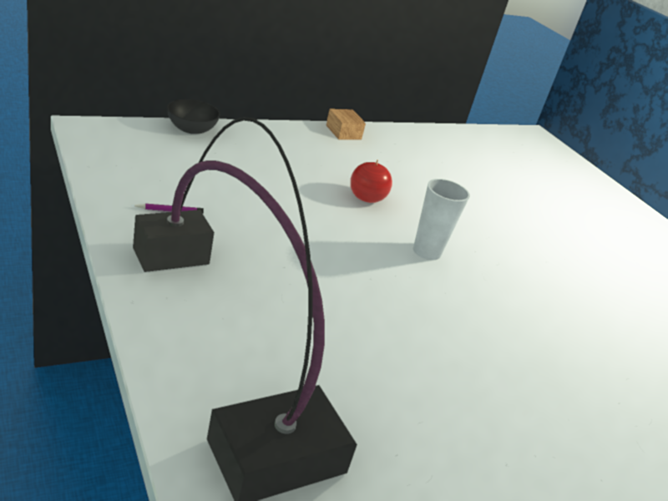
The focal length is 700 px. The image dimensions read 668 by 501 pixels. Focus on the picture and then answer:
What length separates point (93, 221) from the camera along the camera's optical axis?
39.09 inches

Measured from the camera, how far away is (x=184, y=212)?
3.145ft

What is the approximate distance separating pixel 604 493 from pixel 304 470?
0.35 m

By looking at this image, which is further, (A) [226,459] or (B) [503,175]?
(B) [503,175]

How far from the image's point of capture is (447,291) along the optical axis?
1.04 m

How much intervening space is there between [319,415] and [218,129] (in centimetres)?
75.1

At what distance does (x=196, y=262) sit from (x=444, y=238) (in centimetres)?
38.0

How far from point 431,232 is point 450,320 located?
6.08 inches

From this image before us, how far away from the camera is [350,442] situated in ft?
2.29

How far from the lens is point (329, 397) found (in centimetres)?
81.0

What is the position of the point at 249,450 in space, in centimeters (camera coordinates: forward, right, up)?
(66.2, -8.0, -18.8)

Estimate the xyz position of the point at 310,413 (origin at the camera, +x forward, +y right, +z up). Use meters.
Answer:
(0.717, -0.024, -0.166)

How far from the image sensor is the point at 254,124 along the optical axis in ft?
4.51

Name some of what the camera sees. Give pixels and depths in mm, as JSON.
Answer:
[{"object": "cup", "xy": [439, 217], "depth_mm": 1056}, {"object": "bowl", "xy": [194, 113], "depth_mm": 1323}, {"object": "block", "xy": [346, 124], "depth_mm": 1391}, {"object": "pen", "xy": [164, 207], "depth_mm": 1049}]

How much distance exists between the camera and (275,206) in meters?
0.71

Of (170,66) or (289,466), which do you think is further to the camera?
(170,66)

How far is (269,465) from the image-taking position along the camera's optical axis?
0.65m

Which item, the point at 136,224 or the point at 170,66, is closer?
the point at 136,224
